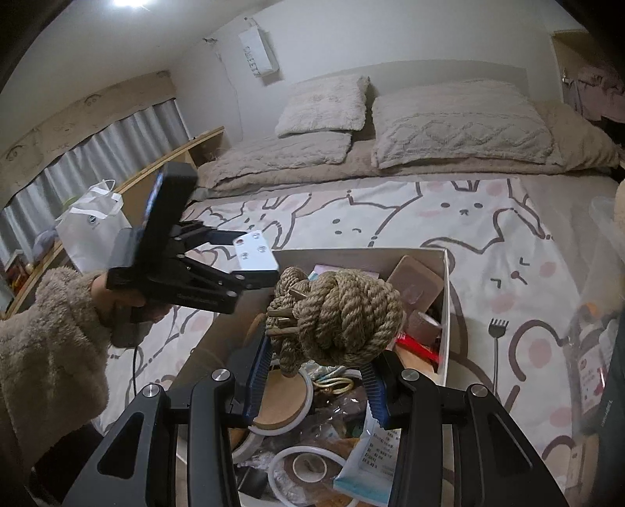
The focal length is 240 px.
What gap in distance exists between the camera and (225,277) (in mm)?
200

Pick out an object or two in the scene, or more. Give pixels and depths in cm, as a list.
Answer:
- remote (256, 254): 26.6 cm
- brown tape roll (424, 326): 24.0 cm

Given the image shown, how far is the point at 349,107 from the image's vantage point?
787 millimetres

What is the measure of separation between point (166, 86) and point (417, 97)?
1550 millimetres

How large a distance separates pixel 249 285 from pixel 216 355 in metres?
0.13

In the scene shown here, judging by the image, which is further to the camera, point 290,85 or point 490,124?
point 290,85

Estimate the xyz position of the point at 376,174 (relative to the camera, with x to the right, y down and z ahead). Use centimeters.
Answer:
(20.9, -31.6, 75.2)

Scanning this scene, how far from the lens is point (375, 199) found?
608 millimetres

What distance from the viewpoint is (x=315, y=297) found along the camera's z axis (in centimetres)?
8.9

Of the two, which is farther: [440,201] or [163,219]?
[440,201]

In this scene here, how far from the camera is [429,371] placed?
20.9cm

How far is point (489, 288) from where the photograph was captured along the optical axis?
0.30 meters

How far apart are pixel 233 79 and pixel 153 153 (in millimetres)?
661

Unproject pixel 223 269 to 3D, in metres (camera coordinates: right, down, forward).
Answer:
(-0.239, 0.003, 0.598)

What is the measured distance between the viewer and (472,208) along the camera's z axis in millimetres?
463

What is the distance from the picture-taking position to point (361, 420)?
0.17 metres

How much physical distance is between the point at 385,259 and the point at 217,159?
1.05 m

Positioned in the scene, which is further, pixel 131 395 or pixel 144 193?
pixel 144 193
